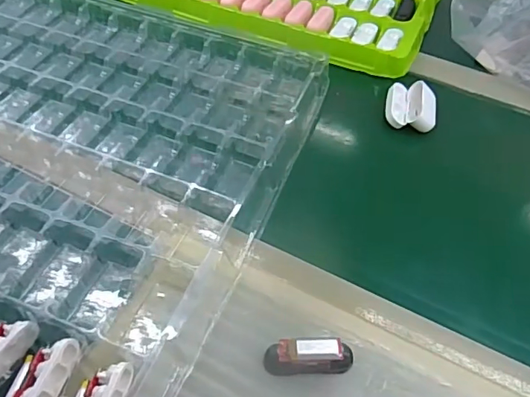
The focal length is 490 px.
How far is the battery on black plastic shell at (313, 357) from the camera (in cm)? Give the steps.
Edge pixels: (263, 358), (353, 356)
Actual size: about 6.4 cm
Size in pixels = sqrt((353 - 263)^2 + (358 - 356)^2) = 90 px
Depth = focal length * actual size / size in pixels = 490 * 6.4 / 90 = 34.8 cm
